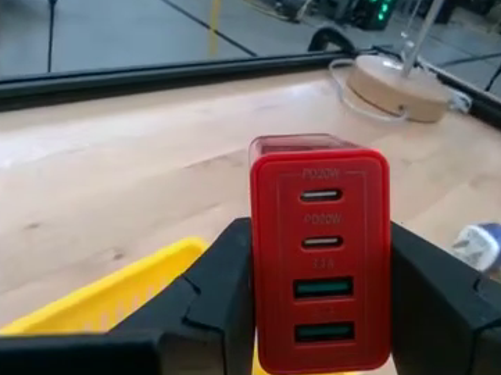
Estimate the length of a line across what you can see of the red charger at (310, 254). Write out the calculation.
Physical span: about 2.7 cm
Endpoints: (253, 256), (390, 253)
Span in the image = sqrt((390 - 253)^2 + (256 - 253)^2) = 137 px
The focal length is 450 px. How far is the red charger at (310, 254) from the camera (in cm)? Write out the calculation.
Depth = focal length * physical span / span in the image = 450 * 2.7 / 137 = 8.9 cm
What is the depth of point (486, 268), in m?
0.330
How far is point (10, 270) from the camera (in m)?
0.224
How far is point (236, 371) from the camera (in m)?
0.071
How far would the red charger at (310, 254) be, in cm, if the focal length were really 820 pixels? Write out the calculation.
Depth = focal length * physical span / span in the image = 820 * 2.7 / 137 = 16.2 cm
